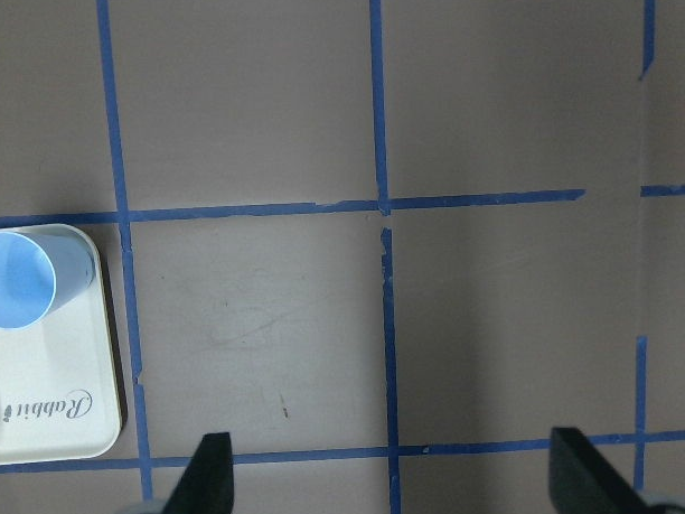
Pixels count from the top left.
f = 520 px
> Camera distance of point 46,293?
Somewhere near 48.1 cm.
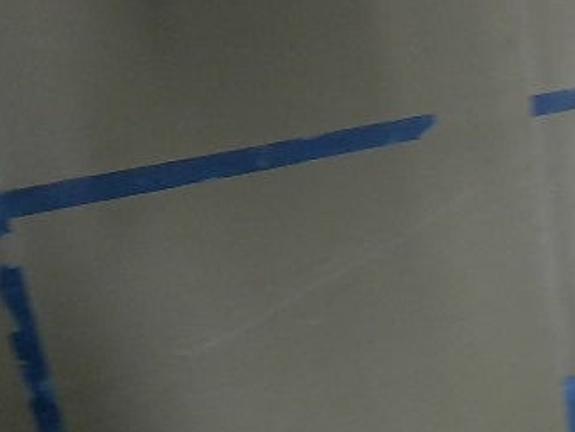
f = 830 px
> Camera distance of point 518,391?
Somewhere near 36.6 cm.
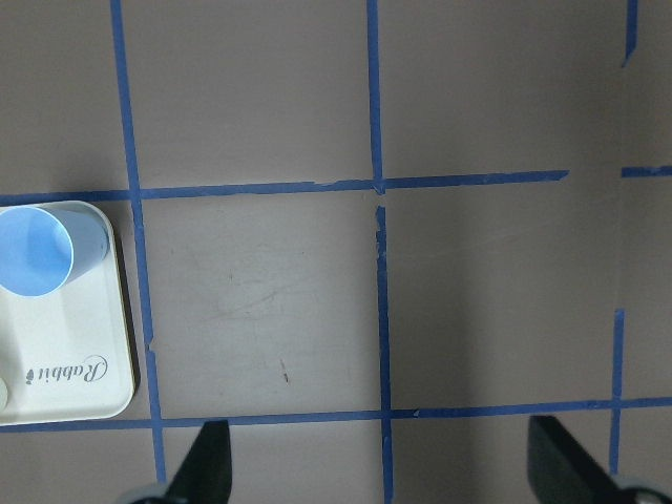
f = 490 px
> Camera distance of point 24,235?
Somewhere near 44.7 cm.
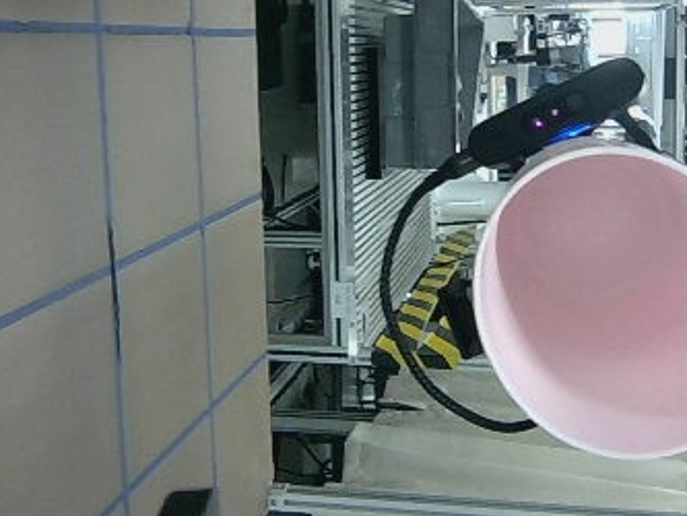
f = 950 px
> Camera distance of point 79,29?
Somewhere near 66.8 cm.
